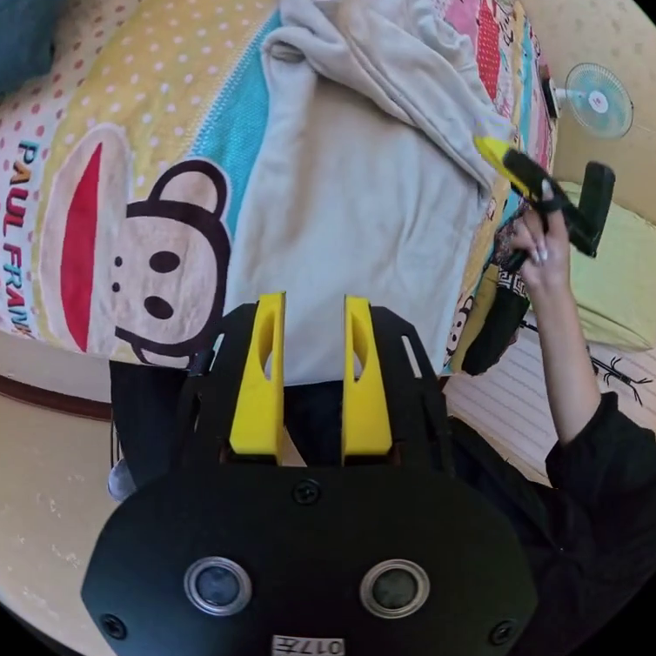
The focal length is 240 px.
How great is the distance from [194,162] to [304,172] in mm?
93

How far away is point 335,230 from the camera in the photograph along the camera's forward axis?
0.23 meters

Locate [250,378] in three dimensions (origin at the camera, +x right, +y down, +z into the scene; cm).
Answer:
(-2.6, 1.7, 8.0)

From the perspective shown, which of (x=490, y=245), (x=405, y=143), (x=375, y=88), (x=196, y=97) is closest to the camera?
(x=196, y=97)

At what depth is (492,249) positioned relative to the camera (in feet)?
1.67

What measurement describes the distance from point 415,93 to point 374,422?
0.33 meters

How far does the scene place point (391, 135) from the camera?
0.722 feet

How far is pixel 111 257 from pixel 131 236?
0.83 inches

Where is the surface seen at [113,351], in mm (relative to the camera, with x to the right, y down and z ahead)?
(-176, 24, 156)

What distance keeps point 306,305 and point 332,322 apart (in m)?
0.04

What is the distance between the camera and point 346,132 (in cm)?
19.2

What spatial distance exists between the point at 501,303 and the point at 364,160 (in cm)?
49.6

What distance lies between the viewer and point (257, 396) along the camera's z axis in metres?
0.08

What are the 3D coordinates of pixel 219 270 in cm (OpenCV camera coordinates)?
(-8.4, -4.4, 17.6)

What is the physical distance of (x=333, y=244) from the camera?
0.774ft

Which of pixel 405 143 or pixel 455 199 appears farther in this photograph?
pixel 455 199

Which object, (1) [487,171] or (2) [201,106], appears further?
(1) [487,171]

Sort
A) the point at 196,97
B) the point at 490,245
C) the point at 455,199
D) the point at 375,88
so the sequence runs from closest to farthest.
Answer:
the point at 196,97
the point at 375,88
the point at 455,199
the point at 490,245

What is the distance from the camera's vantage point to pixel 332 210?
0.22m

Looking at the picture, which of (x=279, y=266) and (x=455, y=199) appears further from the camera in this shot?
(x=455, y=199)

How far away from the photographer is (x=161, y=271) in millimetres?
150

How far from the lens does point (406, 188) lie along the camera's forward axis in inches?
10.29

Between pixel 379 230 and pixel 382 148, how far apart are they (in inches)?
3.77
